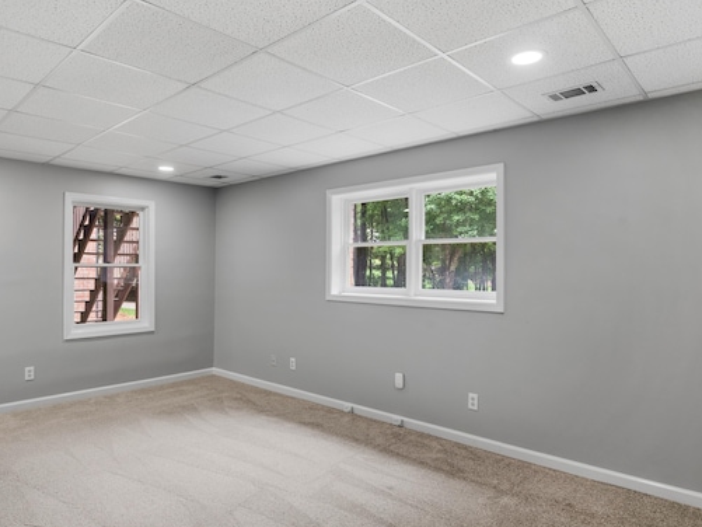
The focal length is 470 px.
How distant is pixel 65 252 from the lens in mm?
4680

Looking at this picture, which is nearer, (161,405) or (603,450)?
(603,450)

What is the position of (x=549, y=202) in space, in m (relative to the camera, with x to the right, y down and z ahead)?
(1.39, -0.42, 3.37)

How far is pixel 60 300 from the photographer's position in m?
4.65

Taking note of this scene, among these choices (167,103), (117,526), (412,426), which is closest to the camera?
(117,526)

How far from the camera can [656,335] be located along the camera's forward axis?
2936 millimetres

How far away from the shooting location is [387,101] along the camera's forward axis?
9.71ft

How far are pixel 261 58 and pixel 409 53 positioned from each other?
73cm

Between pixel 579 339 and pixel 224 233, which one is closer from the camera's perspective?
pixel 579 339

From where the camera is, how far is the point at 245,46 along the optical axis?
222cm

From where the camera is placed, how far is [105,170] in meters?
4.90

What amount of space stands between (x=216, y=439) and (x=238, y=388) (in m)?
1.59

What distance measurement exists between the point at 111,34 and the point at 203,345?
4.40m

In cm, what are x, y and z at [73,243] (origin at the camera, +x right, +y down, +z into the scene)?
(-293, -21, 482)

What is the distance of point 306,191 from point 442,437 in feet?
9.03

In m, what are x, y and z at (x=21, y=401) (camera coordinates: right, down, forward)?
(-3.19, 1.34, 4.35)

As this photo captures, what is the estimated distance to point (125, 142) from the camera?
3804 mm

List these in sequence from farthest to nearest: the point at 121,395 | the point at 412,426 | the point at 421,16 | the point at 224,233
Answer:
the point at 224,233 → the point at 121,395 → the point at 412,426 → the point at 421,16

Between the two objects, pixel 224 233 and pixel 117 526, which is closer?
pixel 117 526

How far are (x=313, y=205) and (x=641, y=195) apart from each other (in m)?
2.89

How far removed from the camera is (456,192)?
13.3ft

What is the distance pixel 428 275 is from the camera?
4189 mm

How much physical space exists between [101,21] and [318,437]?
3113 mm
